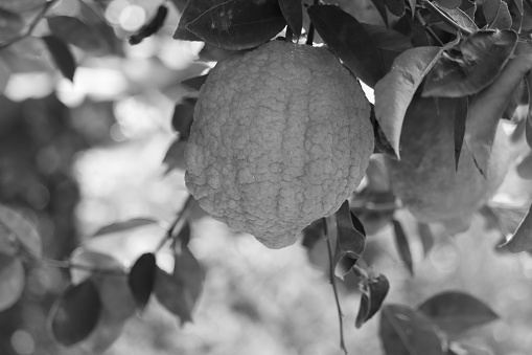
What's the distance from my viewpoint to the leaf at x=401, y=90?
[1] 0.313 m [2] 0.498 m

[2] 0.498 m

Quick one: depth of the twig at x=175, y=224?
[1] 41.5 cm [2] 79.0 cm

[2] 79.0 cm

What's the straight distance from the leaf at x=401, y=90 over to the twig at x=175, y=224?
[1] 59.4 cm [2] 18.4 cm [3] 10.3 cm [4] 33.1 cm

[4] 33.1 cm

